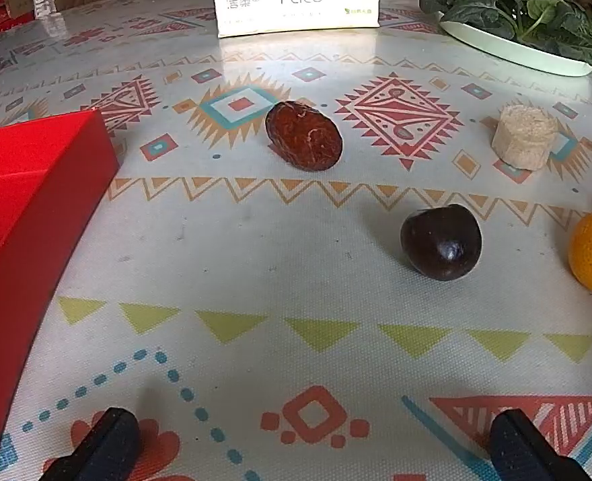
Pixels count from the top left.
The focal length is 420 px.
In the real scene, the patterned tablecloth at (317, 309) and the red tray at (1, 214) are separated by 17.6cm, point to point.
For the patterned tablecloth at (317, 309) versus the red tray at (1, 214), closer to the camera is the patterned tablecloth.
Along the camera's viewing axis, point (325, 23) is 32.4cm out.
